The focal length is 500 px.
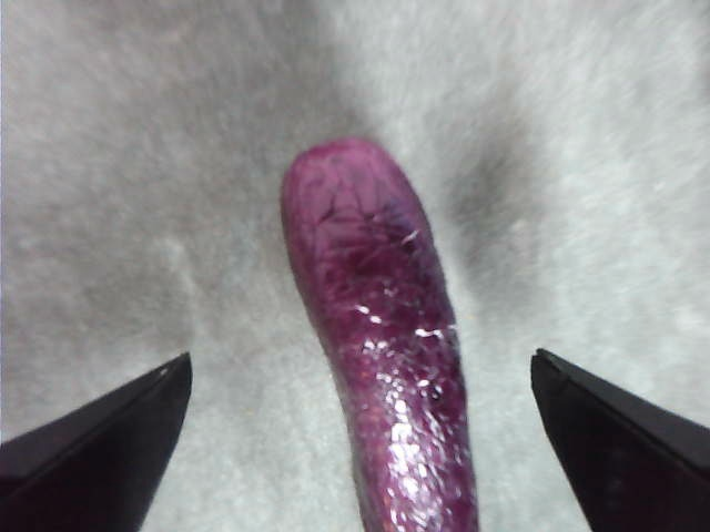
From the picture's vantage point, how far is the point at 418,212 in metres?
0.137

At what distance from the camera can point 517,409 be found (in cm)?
17.7

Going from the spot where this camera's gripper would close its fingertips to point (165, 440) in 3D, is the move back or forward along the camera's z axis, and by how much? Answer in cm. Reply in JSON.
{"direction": "back", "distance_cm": 1.9}

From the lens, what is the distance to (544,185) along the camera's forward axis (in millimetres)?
177

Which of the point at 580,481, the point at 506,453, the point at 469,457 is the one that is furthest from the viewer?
the point at 506,453

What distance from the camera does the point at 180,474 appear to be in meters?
0.154

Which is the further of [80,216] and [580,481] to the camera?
[80,216]

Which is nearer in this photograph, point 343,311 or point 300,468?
point 343,311

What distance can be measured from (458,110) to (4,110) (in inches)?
5.38

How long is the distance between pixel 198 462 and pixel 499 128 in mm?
146

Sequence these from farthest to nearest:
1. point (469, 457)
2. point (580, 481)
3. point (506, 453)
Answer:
point (506, 453), point (469, 457), point (580, 481)

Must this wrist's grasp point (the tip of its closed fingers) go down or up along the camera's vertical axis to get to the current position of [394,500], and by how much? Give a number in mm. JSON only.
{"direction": "down", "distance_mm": 34}

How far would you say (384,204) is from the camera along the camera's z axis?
128 mm

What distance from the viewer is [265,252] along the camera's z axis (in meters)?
0.158

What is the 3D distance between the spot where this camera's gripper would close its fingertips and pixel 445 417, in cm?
2.5

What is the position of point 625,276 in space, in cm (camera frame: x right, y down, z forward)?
(9.6, 0.4, 18.5)

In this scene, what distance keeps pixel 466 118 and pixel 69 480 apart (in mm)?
148

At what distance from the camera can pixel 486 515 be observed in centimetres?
17.5

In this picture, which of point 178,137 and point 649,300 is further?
point 649,300

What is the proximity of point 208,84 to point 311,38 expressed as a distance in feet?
0.117

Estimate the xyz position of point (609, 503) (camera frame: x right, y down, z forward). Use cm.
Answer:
(4.9, 4.7, 10.0)

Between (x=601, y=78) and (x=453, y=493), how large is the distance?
0.492 feet

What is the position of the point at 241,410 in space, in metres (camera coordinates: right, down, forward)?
(-0.038, 0.045, 0.157)

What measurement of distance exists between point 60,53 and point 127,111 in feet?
0.078

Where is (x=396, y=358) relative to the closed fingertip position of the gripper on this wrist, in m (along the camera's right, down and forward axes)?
(0.008, -0.004, -0.005)

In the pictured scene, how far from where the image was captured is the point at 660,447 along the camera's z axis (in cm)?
8.5

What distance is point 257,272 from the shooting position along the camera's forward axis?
0.158 metres
